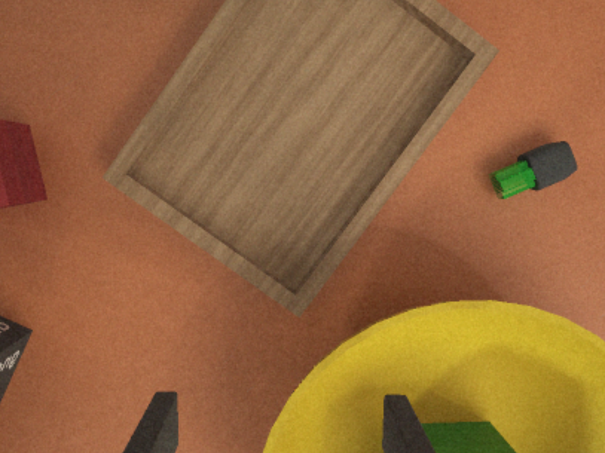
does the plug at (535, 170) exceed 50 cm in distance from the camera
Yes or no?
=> No
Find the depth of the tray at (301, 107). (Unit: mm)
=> I'd estimate 219 mm.
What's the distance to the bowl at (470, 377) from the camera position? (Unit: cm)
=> Maybe 23.7 cm.
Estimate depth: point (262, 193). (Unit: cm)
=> 22.2 cm.
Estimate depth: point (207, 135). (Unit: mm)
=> 218 mm or so.
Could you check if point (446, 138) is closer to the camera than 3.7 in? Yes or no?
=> No
